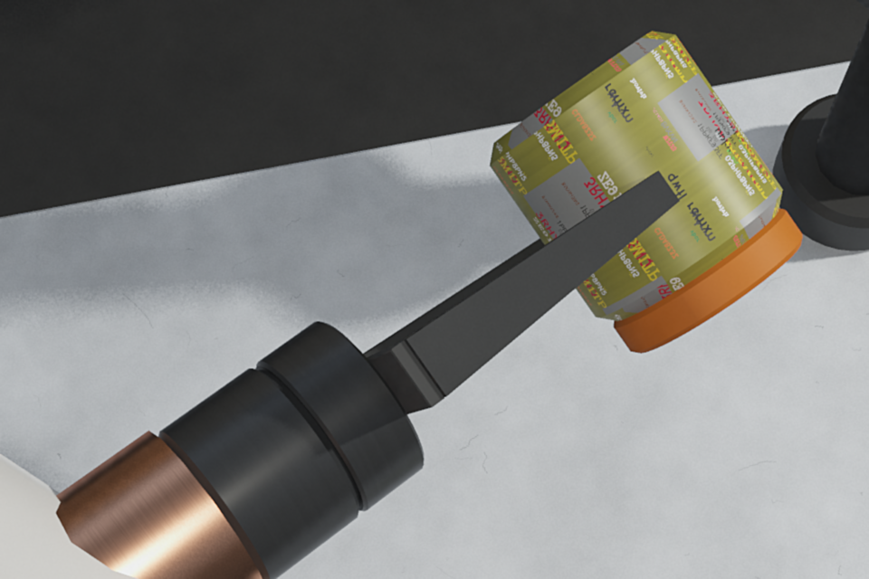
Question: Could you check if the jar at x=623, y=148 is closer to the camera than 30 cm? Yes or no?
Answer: No.

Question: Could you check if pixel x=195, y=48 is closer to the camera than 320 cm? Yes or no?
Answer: Yes.

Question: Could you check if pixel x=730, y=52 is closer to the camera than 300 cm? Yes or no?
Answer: Yes.

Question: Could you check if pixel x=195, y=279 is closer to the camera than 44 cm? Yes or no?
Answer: No.

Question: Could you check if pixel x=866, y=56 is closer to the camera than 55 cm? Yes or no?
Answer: No.

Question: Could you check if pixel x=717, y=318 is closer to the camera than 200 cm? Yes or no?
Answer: Yes.

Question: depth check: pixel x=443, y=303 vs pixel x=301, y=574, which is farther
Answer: Pixel x=301, y=574.

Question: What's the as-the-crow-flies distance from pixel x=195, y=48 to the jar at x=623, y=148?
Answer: Approximately 130.2 cm.

